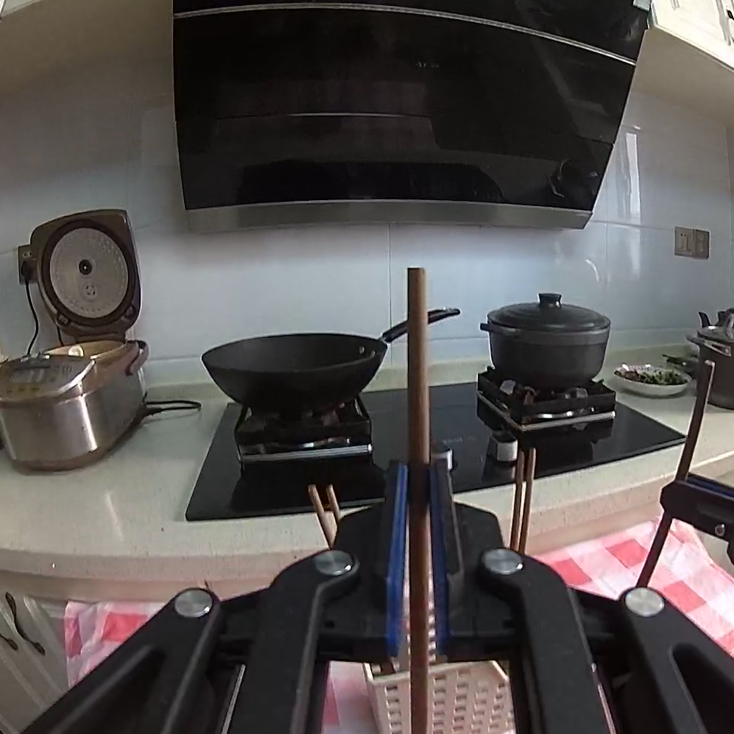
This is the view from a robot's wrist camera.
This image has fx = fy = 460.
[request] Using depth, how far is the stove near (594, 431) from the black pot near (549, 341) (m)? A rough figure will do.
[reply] 0.18 meters
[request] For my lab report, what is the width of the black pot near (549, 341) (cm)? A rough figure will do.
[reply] roughly 22 centimeters
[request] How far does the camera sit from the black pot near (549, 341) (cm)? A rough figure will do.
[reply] 74 centimeters, roughly.
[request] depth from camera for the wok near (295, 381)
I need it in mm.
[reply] 620 millimeters or so.
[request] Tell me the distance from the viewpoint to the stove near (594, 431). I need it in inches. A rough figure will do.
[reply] About 30 inches from the camera.
